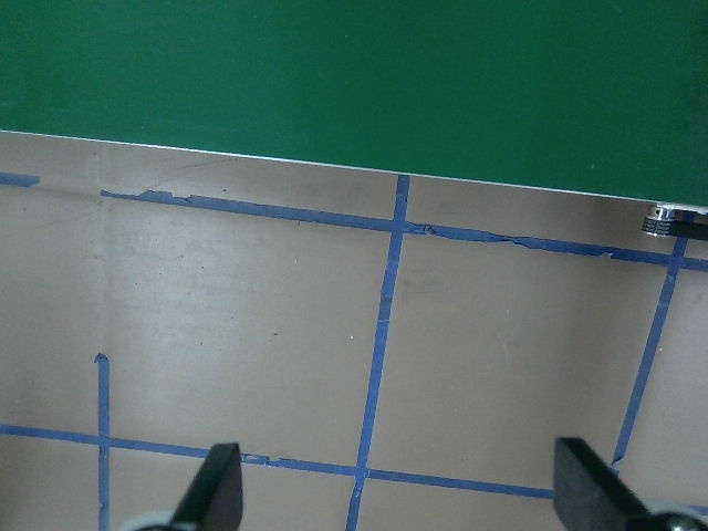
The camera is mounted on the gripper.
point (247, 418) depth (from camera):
479 mm
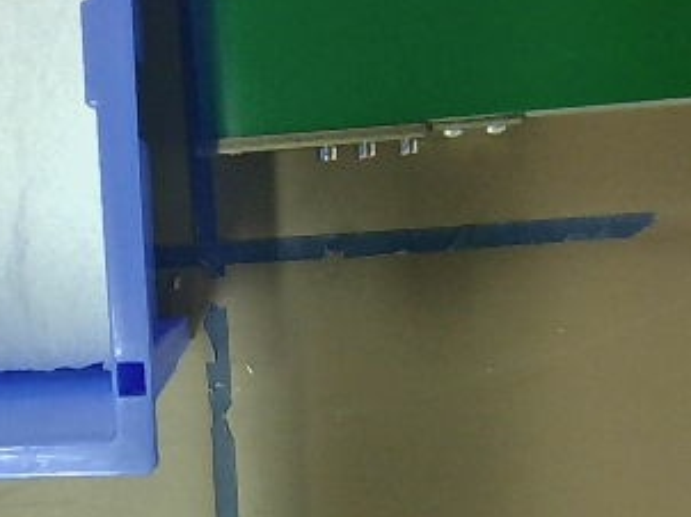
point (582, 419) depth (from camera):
463 mm
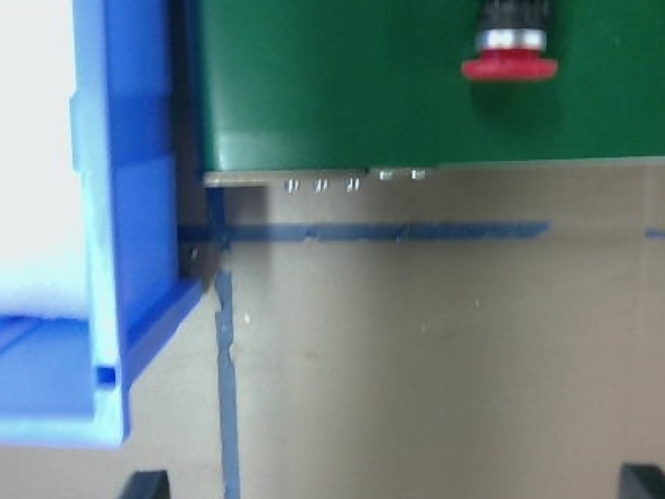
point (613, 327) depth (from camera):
417 mm
